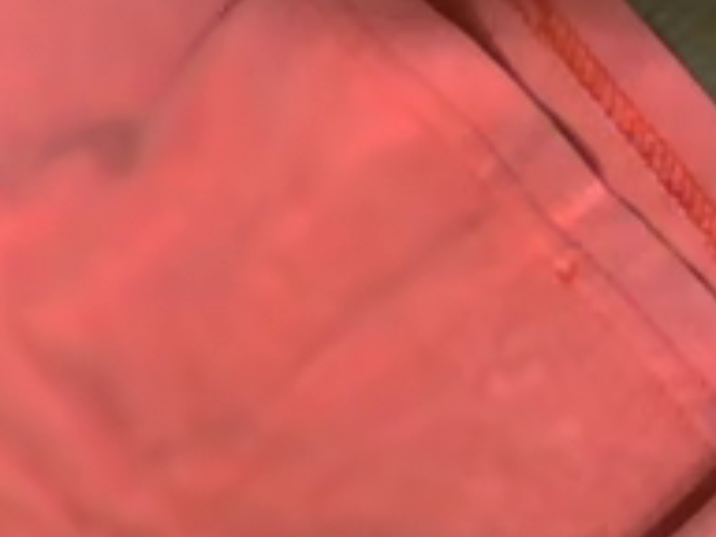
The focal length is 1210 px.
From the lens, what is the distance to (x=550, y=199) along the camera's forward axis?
24.9 cm

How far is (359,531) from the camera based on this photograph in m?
0.258

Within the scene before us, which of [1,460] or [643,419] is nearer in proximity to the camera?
[643,419]

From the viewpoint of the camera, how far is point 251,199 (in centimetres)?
26.5

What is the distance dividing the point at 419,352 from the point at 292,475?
0.039 metres

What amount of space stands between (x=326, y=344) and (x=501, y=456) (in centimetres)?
4.3

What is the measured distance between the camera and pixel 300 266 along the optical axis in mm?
262

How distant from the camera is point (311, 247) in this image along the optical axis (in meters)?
0.262

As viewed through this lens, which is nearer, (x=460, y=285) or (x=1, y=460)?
(x=460, y=285)

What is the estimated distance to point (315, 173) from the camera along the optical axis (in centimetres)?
26.2

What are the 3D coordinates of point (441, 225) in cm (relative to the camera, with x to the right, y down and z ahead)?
(1.7, -0.9, 25.5)

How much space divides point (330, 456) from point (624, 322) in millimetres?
67

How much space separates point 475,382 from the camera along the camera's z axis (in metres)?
0.252

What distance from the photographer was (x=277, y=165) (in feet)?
0.866

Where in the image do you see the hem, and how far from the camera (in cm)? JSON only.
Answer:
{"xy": [632, 158], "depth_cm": 24.5}

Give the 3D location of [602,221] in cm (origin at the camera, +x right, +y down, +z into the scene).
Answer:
(4.7, -0.9, 24.6)

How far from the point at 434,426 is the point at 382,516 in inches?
0.87
